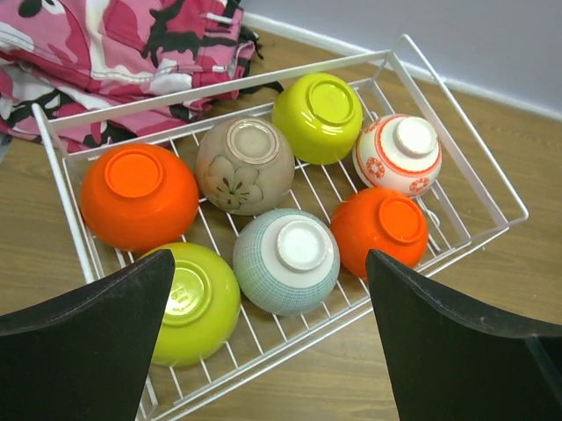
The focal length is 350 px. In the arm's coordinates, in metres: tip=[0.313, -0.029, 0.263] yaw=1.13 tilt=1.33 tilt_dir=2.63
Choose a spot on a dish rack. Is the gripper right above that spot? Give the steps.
Dish rack: at (264, 341)
Where the gripper would land: (225, 316)
Error right in the image ≈ 0.052 m
Error up in the image ≈ -0.012 m
Image right, in the arm's axes = (cos(yaw), sin(yaw)) = (cos(1.13), sin(1.13)) = (0.427, 0.904)
Image up, in the arm's axes = (-sin(yaw), cos(yaw)) = (-0.904, 0.427)
Move = error right * image right + error up * image up = 0.052 * (0.427, 0.904) + (-0.012) * (-0.904, 0.427) = (0.033, 0.042) m
Goal = tip + move = (0.313, -0.029) + (0.033, 0.042) = (0.346, 0.013) m
Length of the move = sqrt(0.033^2 + 0.042^2) = 0.053 m
Lined up (within 0.02 m)? 0.053 >= 0.02, so no
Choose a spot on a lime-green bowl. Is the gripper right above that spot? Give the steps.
Lime-green bowl: at (199, 320)
Where the gripper would land: (225, 316)
Error right in the image ≈ -0.022 m
Error up in the image ≈ -0.006 m
Image right, in the arm's axes = (cos(yaw), sin(yaw)) = (cos(1.13), sin(1.13)) = (0.427, 0.904)
Image up, in the arm's axes = (-sin(yaw), cos(yaw)) = (-0.904, 0.427)
Move = error right * image right + error up * image up = -0.022 * (0.427, 0.904) + (-0.006) * (-0.904, 0.427) = (-0.004, -0.022) m
Goal = tip + move = (0.313, -0.029) + (-0.004, -0.022) = (0.309, -0.051) m
Length of the move = sqrt((-0.004)^2 + (-0.022)^2) = 0.022 m
Lined up (within 0.02 m)? 0.022 >= 0.02, so no
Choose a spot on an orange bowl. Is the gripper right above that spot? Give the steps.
Orange bowl: at (139, 193)
Where the gripper would land: (225, 316)
Error right in the image ≈ -0.083 m
Error up in the image ≈ 0.097 m
Image right, in the arm's axes = (cos(yaw), sin(yaw)) = (cos(1.13), sin(1.13)) = (0.427, 0.904)
Image up, in the arm's axes = (-sin(yaw), cos(yaw)) = (-0.904, 0.427)
Move = error right * image right + error up * image up = -0.083 * (0.427, 0.904) + 0.097 * (-0.904, 0.427) = (-0.123, -0.034) m
Goal = tip + move = (0.313, -0.029) + (-0.123, -0.034) = (0.190, -0.063) m
Length of the move = sqrt((-0.123)^2 + (-0.034)^2) = 0.128 m
Lined up (within 0.02 m)? 0.128 >= 0.02, so no
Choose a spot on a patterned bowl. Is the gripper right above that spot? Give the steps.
Patterned bowl: at (285, 259)
Where the gripper would land: (225, 316)
Error right in the image ≈ 0.047 m
Error up in the image ≈ 0.048 m
Image right, in the arm's axes = (cos(yaw), sin(yaw)) = (cos(1.13), sin(1.13)) = (0.427, 0.904)
Image up, in the arm's axes = (-sin(yaw), cos(yaw)) = (-0.904, 0.427)
Move = error right * image right + error up * image up = 0.047 * (0.427, 0.904) + 0.048 * (-0.904, 0.427) = (-0.023, 0.063) m
Goal = tip + move = (0.313, -0.029) + (-0.023, 0.063) = (0.290, 0.034) m
Length of the move = sqrt((-0.023)^2 + 0.063^2) = 0.067 m
Lined up (within 0.02 m)? 0.067 >= 0.02, so no
